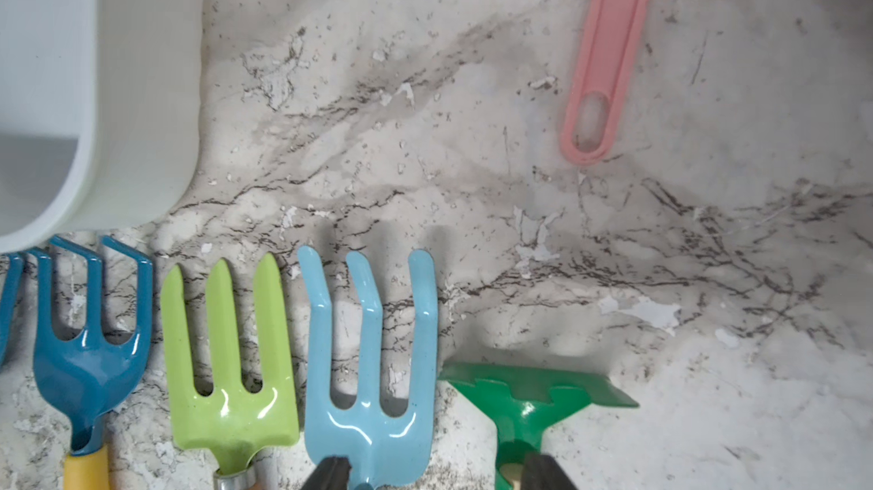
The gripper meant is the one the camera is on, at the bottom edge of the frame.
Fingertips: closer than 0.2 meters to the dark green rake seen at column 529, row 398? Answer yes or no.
Yes
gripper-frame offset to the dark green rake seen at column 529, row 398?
Right by 0.041 meters / down by 0.029 meters / forward by 0.056 meters
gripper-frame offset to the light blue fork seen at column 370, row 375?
Left by 0.027 meters / down by 0.038 meters / forward by 0.078 meters
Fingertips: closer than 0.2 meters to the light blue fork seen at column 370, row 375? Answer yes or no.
Yes
